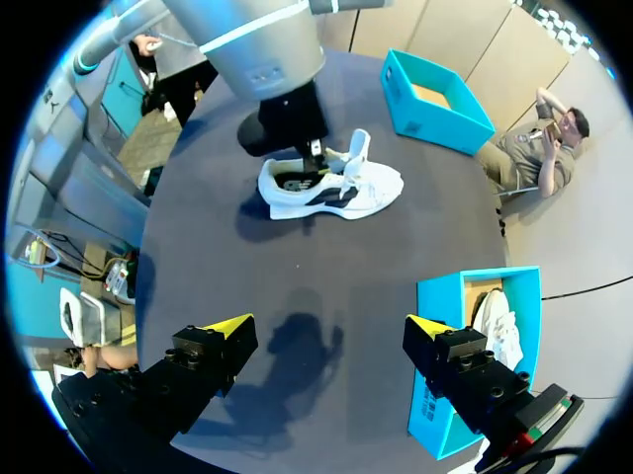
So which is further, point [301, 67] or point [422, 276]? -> point [422, 276]
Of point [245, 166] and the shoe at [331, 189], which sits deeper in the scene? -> point [245, 166]
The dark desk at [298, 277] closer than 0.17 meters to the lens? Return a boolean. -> false
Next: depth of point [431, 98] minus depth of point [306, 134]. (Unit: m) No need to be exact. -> 0.39
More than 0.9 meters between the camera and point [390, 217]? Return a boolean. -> false
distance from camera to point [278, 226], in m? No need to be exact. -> 0.40
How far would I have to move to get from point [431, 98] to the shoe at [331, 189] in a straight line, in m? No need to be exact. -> 0.67
